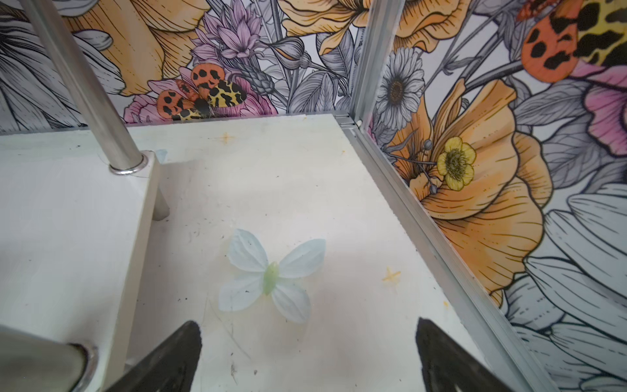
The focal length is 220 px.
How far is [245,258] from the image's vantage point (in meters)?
0.23

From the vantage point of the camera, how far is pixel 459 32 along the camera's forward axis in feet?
0.87

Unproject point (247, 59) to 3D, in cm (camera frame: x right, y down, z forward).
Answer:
(-10.1, -23.3, 37.2)

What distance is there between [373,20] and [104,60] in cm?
42.1

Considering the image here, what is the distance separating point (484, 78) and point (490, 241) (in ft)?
0.57

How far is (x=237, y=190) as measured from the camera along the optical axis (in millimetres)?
288

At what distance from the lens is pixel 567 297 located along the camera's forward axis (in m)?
0.20

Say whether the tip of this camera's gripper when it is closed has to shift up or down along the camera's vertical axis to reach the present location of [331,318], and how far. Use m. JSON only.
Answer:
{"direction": "down", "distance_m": 0.044}

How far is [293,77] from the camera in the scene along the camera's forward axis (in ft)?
1.35

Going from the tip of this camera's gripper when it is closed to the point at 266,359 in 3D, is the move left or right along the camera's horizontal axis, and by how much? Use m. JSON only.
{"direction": "left", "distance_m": 0.032}

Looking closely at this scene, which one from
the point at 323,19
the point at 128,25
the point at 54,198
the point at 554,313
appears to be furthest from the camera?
the point at 323,19

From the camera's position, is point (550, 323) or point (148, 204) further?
point (550, 323)

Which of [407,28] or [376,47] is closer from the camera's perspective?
[407,28]

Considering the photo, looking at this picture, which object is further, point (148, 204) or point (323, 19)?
point (323, 19)

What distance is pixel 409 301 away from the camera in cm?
21.4

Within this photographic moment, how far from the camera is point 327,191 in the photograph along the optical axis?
29.8 centimetres

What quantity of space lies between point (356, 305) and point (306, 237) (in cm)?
8.4

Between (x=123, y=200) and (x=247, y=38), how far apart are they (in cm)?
30.5

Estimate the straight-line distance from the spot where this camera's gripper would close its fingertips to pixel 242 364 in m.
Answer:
0.11

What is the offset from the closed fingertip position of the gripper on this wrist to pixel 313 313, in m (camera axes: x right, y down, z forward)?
(0.007, 0.040, 0.106)

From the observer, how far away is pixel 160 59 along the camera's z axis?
0.34 m

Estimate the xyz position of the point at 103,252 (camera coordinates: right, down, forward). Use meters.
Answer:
(-0.140, 0.028, 0.151)

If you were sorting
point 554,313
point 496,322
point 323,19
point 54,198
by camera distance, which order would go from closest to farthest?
1. point 54,198
2. point 554,313
3. point 496,322
4. point 323,19

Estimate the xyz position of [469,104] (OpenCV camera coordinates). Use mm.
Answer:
(197, -117, 266)

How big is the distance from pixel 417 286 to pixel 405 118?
0.27 meters

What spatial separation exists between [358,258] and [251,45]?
0.35m

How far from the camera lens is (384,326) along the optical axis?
0.20 meters
